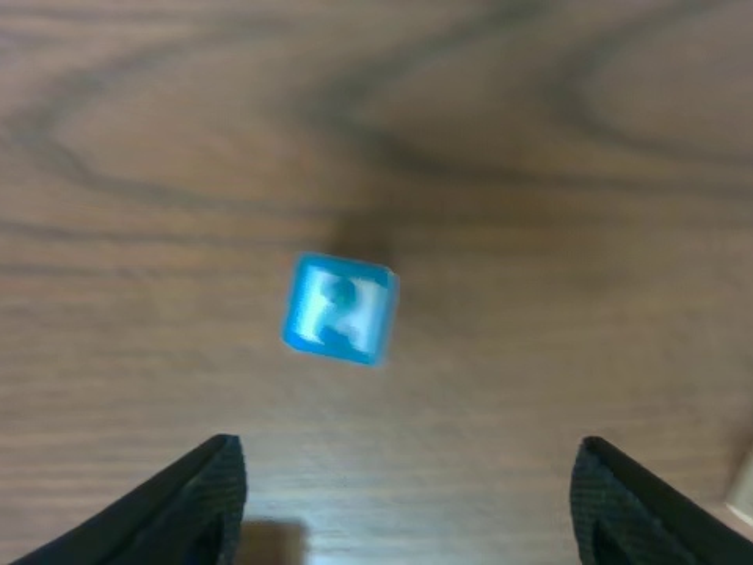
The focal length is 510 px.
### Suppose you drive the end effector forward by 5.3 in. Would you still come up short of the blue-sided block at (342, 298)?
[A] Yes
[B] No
[B]

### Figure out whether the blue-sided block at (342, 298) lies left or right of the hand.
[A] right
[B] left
[B]

